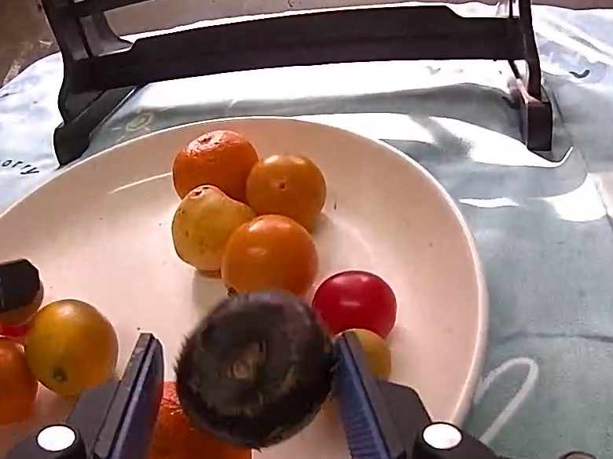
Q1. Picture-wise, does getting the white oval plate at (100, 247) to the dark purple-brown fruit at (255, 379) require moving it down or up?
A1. down

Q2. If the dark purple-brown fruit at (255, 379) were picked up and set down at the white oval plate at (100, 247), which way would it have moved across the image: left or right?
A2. left

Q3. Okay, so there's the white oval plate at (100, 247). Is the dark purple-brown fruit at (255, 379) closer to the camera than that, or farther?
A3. closer

